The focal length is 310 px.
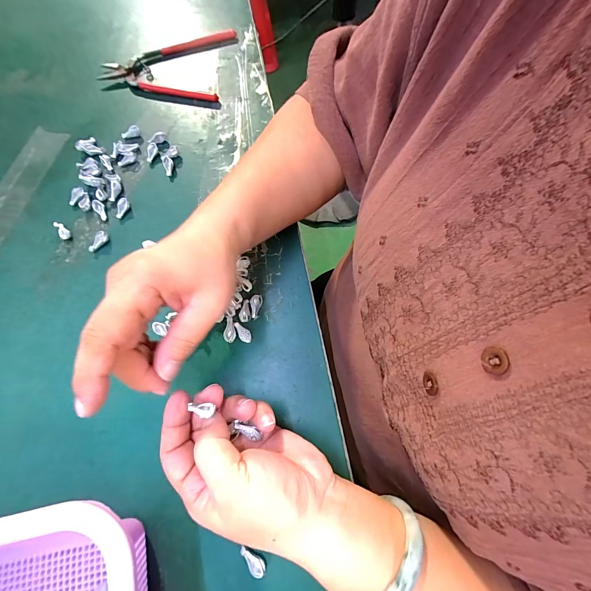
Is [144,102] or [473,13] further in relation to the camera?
[144,102]

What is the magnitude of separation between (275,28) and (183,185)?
1.639 metres

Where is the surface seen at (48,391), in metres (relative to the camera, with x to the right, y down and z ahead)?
(-0.214, 0.083, 0.268)

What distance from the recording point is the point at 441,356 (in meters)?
0.167

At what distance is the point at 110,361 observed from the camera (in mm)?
158

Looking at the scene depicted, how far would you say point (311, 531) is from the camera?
16.8cm

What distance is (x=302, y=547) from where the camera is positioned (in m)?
0.166

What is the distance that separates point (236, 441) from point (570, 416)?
0.184 metres

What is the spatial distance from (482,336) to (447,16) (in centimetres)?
16.4

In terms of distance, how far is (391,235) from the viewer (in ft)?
0.650

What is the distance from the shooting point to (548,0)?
0.129m

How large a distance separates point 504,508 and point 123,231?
1.181 ft

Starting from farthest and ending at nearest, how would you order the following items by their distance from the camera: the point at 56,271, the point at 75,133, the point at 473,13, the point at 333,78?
1. the point at 75,133
2. the point at 56,271
3. the point at 333,78
4. the point at 473,13

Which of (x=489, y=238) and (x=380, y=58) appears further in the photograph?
(x=380, y=58)

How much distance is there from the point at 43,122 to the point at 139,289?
34.7cm

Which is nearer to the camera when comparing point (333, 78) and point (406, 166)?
point (406, 166)

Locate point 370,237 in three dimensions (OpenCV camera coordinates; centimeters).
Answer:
(5.3, -4.0, 21.8)

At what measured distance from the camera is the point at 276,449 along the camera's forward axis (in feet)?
0.677

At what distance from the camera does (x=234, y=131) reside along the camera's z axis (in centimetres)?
34.8

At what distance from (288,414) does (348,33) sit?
0.340 m

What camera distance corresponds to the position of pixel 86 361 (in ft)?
0.503

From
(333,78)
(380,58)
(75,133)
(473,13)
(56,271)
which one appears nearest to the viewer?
(473,13)

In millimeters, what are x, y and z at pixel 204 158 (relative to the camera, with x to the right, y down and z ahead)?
(-100, -149, 338)
